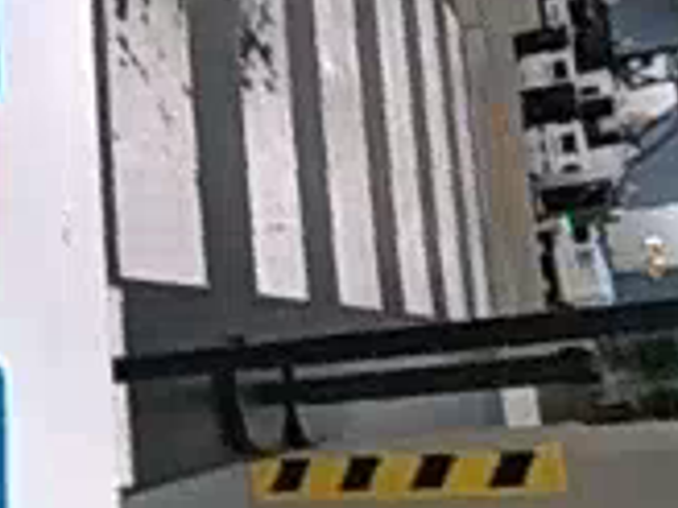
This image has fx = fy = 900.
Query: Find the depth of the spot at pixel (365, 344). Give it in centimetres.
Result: 151.8
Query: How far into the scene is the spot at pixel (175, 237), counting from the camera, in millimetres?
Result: 2152
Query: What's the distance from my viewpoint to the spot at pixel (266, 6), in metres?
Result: 2.917
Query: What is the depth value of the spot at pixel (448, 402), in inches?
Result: 187.5
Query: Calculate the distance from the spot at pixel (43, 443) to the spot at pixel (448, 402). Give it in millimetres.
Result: 4476
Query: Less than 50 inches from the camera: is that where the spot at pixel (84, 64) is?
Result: yes
